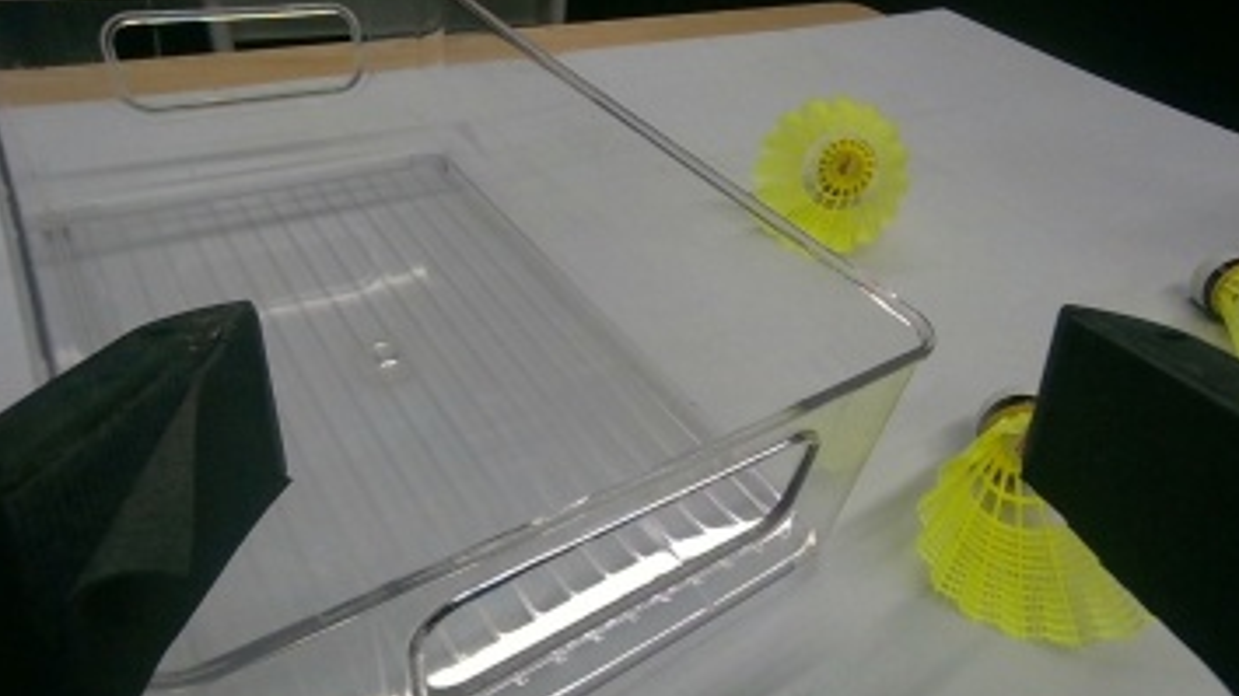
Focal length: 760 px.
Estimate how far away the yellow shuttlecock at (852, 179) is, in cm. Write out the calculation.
Physical size ≈ 6.2 cm
Opposite edges: (777, 122), (894, 211)
Size in pixels = √((894 - 777)² + (211 - 122)²) = 147 px
Distance from the camera = focal length · physical size / size in pixels = 760 · 6.2 / 147 = 32.1 cm
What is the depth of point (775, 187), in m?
0.329
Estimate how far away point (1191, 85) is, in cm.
65.5
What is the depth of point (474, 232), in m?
0.309
